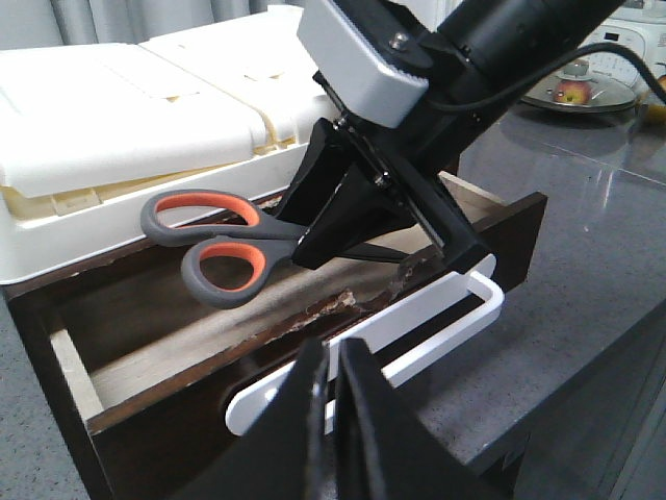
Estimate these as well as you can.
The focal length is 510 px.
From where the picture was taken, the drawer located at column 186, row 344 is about 33.4 centimeters away.
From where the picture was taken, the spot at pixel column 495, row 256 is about 35.2 centimeters away.
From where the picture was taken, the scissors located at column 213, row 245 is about 26.2 centimeters away.
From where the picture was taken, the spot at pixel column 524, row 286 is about 56.3 centimeters away.
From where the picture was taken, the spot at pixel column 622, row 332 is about 50.8 centimeters away.
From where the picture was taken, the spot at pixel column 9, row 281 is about 25.1 centimeters away.
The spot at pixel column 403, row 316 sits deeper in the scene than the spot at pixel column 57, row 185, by 5.4 centimeters.
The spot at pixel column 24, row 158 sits 23.5 centimeters from the camera.
